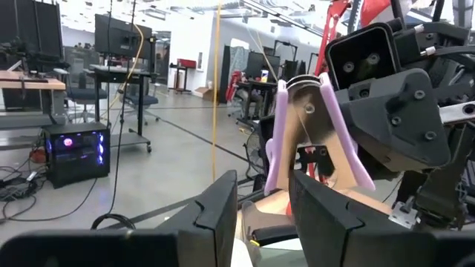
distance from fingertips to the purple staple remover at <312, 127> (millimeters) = 32
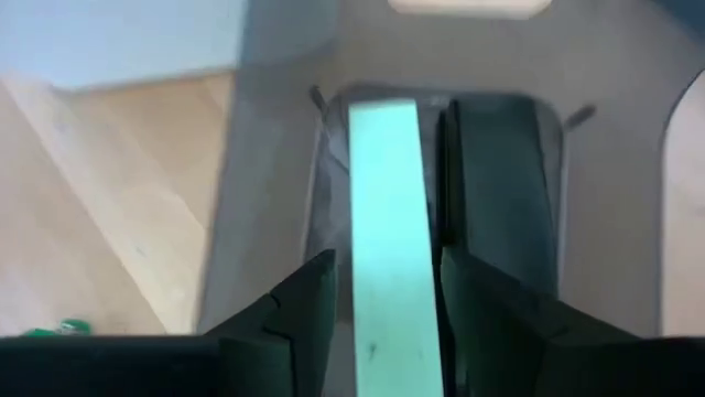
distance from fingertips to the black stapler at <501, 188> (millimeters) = 49
